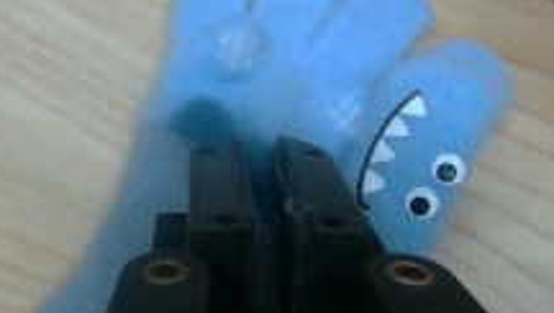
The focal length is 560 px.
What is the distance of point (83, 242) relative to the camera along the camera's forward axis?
108 mm

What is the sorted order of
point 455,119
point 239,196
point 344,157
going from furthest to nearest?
point 455,119
point 344,157
point 239,196

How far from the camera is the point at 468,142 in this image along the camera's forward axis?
5.12 inches

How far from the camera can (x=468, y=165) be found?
129mm

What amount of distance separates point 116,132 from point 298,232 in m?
0.060

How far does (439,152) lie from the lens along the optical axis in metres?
0.127

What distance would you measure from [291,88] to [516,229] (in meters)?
0.056

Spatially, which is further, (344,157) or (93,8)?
(93,8)

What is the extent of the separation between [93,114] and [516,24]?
0.108 m

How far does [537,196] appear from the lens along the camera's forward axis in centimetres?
12.8

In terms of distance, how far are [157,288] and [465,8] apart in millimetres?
120

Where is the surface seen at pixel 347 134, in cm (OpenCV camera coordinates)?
(1.3, -0.4, 10.9)

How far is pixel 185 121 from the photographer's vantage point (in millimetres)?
108

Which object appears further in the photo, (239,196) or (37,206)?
(37,206)

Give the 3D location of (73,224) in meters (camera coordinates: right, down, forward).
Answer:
(-0.042, 0.014, 0.109)

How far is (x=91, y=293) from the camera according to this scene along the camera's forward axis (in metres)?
0.100

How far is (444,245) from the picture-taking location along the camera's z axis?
119 millimetres

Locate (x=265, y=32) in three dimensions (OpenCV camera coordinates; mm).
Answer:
(-3, -28, 128)

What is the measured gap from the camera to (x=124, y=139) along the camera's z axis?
0.391 feet

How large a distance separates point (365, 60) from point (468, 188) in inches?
1.40

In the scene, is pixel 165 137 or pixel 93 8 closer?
pixel 165 137

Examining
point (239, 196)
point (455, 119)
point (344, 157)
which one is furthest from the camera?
point (455, 119)
